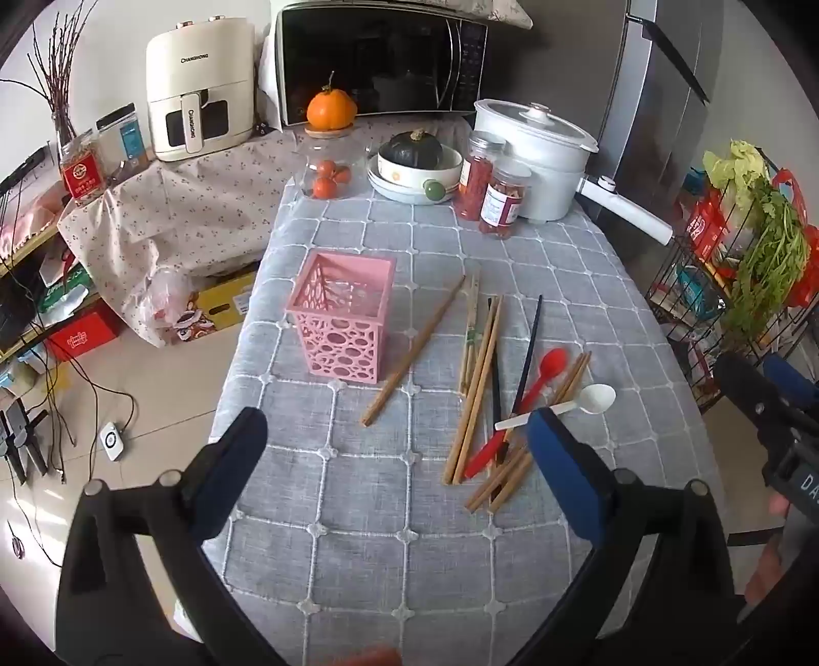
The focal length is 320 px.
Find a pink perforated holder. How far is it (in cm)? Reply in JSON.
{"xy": [339, 299], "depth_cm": 30.7}
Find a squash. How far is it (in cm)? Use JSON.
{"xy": [331, 109], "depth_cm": 39.5}
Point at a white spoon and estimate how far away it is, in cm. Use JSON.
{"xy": [595, 398], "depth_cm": 29.4}
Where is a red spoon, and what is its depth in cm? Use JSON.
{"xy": [556, 359], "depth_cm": 32.4}
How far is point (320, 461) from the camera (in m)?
0.246
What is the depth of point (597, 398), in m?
0.294
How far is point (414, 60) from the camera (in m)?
0.473
